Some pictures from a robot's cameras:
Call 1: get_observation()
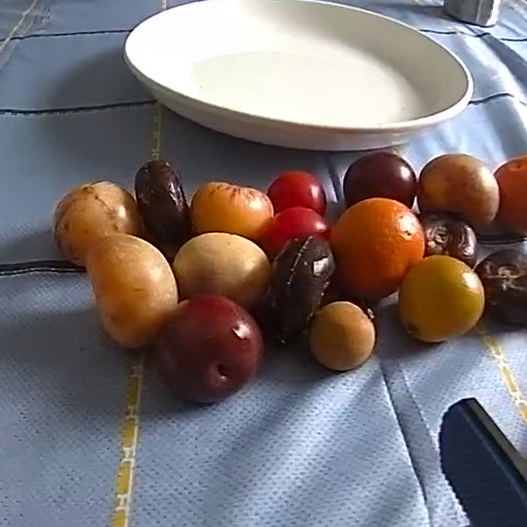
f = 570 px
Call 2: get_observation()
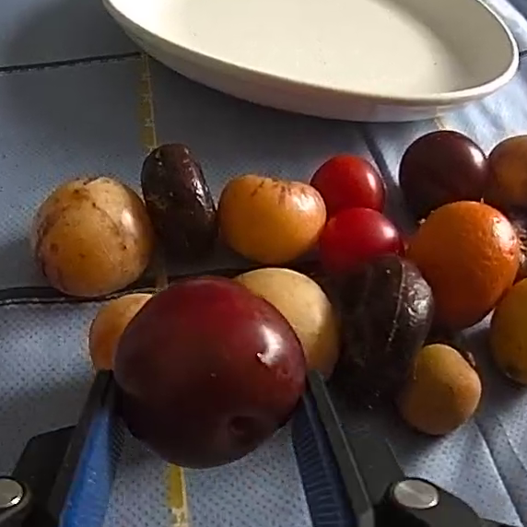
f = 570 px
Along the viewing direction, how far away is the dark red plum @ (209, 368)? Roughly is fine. 10 centimeters.
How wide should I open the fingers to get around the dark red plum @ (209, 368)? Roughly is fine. 4 centimeters.
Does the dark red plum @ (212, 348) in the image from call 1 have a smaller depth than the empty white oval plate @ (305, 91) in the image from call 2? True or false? True.
